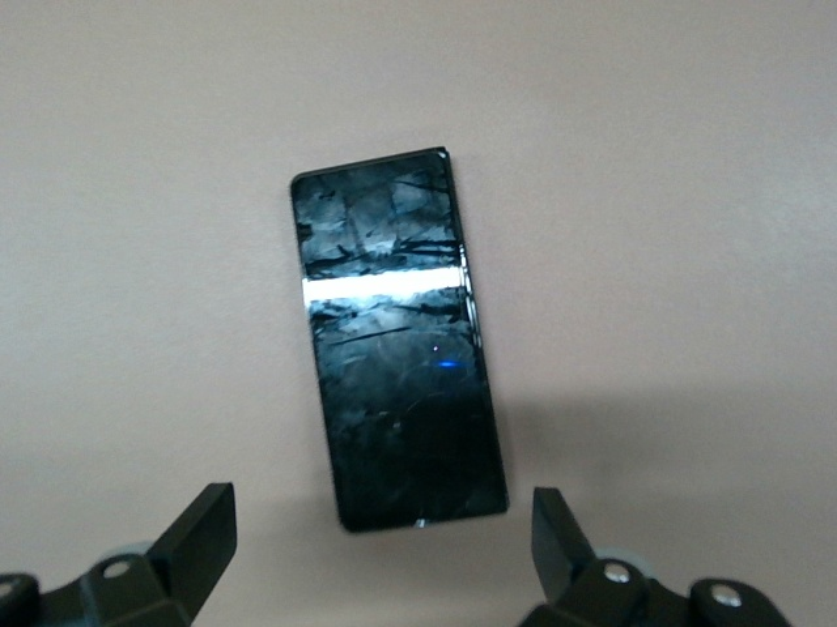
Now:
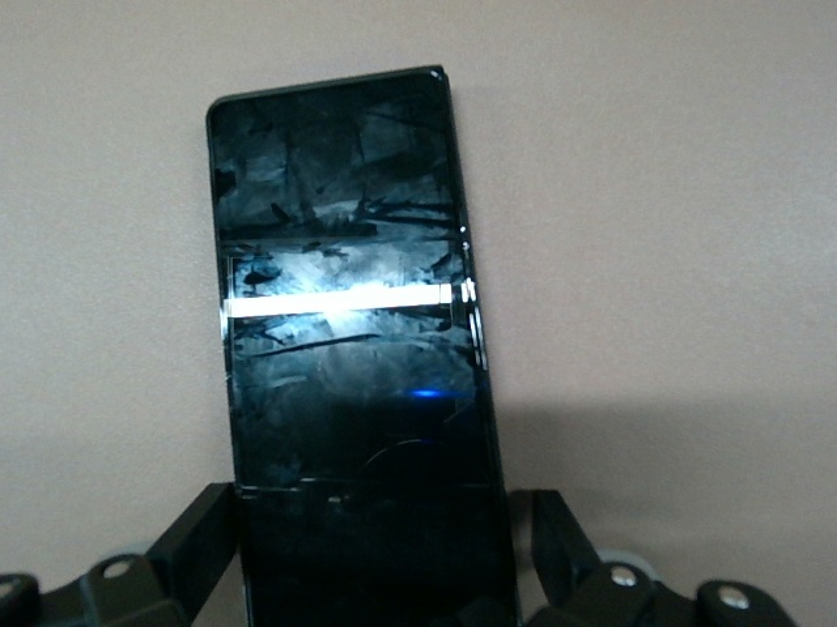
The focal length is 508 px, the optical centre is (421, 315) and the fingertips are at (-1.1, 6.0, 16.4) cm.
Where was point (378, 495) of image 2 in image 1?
[416, 427]
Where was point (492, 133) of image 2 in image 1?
[481, 186]
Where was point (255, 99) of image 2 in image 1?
[322, 175]
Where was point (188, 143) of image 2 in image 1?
[276, 202]
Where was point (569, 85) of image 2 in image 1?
[532, 151]
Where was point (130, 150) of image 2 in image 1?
[235, 209]
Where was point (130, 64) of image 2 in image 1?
[230, 151]
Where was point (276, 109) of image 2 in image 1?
[336, 181]
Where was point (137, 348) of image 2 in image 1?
[249, 342]
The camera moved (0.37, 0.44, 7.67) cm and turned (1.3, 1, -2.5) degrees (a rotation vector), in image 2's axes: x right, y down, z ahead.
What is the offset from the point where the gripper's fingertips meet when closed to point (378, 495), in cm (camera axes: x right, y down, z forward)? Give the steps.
Match in image 1: (416, 427)
Lens distortion: small
Corrected for the turn = (416, 427) rotated by (-1.3, -1, 2.5) degrees = (402, 439)
Disparity in y = 439 − 495 = -56 px
Pixels from centre = 439 − 315 = 124 px
Depth = (focal length × move down − pixels from centre × move ahead) ÷ disparity = (508 × 0.44 − 124 × 7.67) ÷ (-56) = (223.52 − 951.08) ÷ (-56) = -727.56 ÷ (-56) = 13.0 cm
Right of the camera = (x − centre x) × depth ÷ focal length = (378 − 421) × 13.0 ÷ 508 = -1.1 cm
Down from the camera = (y − centre y) × depth ÷ focal length = (495 − 315) × 13.0 ÷ 508 = 4.6 cm
From the fingertips = (right, down, depth) − fingertips = (-1.1, 4.6, 13.0) − (-1.1, 6.0, 16.4) = (0.0, -1.4, -3.4) cm
Between the fingers? maybe
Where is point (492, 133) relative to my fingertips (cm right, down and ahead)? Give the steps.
Match in image 1: (481, 186)
Lens distortion: small
Corrected for the turn = (481, 186) rotated by (-1.3, -1, 2.5) degrees = (477, 201)
Disparity in y = 201 − 133 = 68 px
Pixels from centre = 201 − 315 = -114 px
Depth = (focal length × move down − pixels from centre × move ahead) ÷ disparity = (508 × 0.44 − (-114) × 7.67) ÷ 68 = (223.52 − (-874.38)) ÷ 68 = 1097.9 ÷ 68 = 16.1 cm
Right of the camera = (x − centre x) × depth ÷ focal length = (492 − 421) × 16.1 ÷ 508 = 2.3 cm
Down from the camera = (y − centre y) × depth ÷ focal length = (133 − 315) × 16.1 ÷ 508 = -5.8 cm
From the fingertips = (right, down, depth) − fingertips = (2.3, -5.8, 16.1) − (-1.1, 6.0, 16.4) = (3.4, -11.8, -0.3) cm
Between the fingers? no
